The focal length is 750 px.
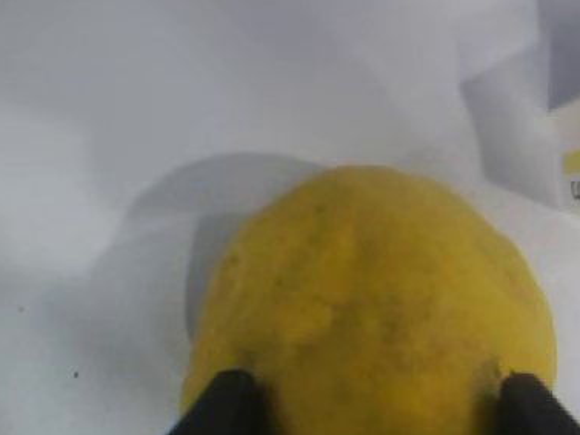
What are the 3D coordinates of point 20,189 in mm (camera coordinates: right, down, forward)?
(-57, -6, 170)

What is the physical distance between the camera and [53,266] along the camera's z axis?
0.560ft

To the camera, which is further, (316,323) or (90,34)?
(90,34)

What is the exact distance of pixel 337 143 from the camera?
177 millimetres

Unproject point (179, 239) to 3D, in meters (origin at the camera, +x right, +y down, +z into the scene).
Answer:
(-0.025, 0.005, 0.173)

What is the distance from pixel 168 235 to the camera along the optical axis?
0.173 meters

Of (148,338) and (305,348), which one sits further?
(148,338)

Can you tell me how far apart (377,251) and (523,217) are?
0.257ft

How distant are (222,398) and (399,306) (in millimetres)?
28

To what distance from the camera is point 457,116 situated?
179mm

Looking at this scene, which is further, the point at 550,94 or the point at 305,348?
the point at 550,94

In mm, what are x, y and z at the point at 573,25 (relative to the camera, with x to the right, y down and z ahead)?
(70, -47, 182)

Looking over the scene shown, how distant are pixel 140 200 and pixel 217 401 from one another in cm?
7.5

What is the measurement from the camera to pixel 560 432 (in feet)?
0.305

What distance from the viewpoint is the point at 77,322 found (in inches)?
6.74

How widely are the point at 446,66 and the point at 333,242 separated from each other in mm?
78

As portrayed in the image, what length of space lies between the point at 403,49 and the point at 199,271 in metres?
0.070

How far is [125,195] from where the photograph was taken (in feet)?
0.564

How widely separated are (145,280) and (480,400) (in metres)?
0.091

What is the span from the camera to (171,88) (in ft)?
0.567

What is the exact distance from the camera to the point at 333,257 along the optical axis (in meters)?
0.117
